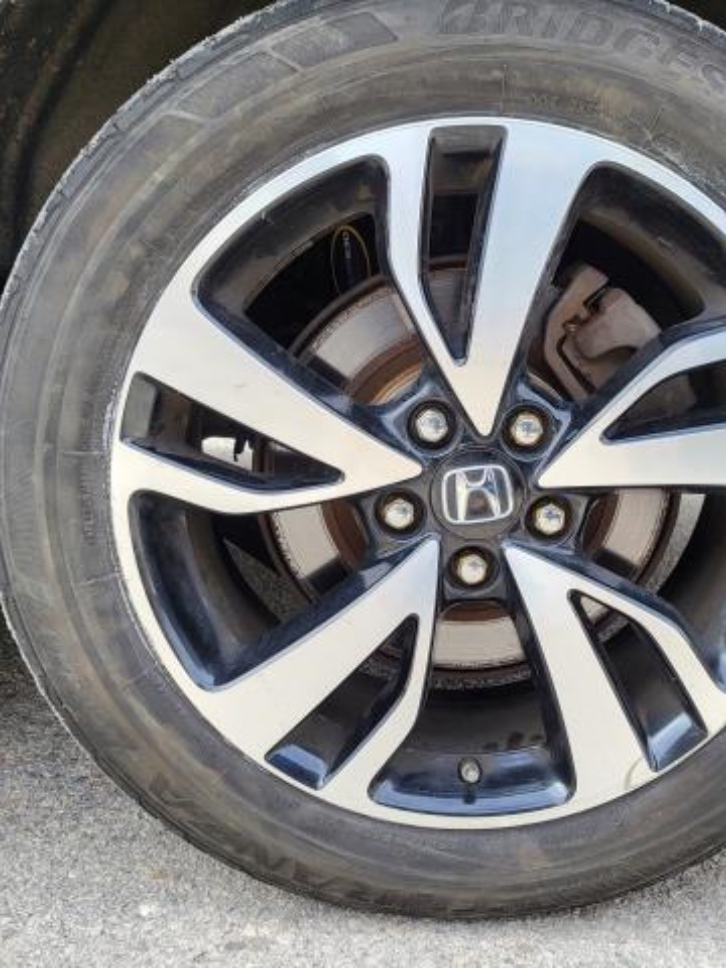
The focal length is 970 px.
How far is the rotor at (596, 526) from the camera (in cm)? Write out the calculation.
Endpoints: (268, 515), (699, 515)
Real size: about 32.5 cm
Apparent size = 699 - 268 = 431 px
Distance = focal length * real size / apparent size = 970 * 32.5 / 431 = 73.1 cm
